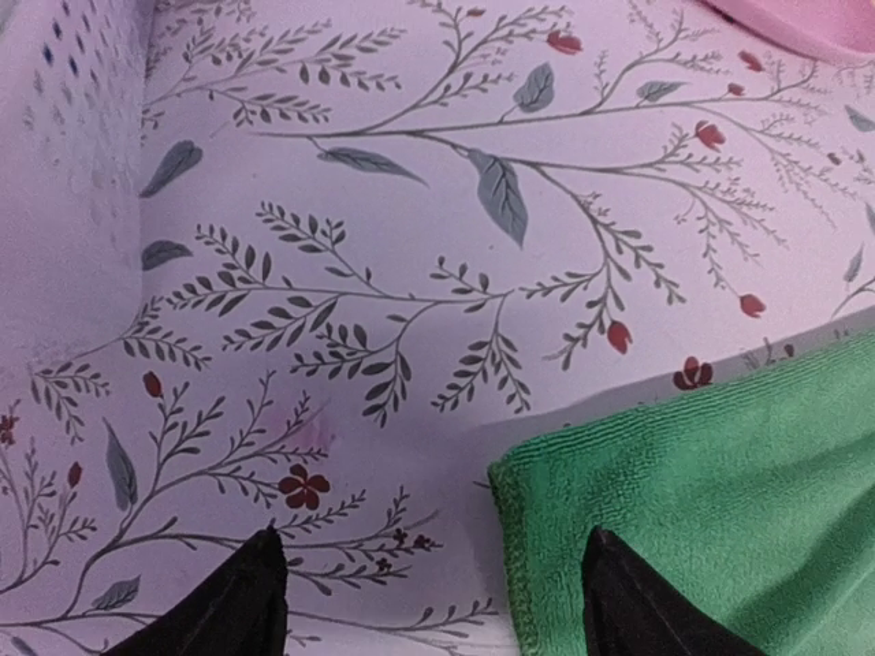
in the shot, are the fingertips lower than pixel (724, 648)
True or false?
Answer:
False
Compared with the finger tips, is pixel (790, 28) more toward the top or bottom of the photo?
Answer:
Top
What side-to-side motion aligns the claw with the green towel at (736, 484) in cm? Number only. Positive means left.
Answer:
-9.8
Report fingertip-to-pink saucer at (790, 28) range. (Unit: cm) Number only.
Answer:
27.6
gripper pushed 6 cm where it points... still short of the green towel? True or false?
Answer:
False
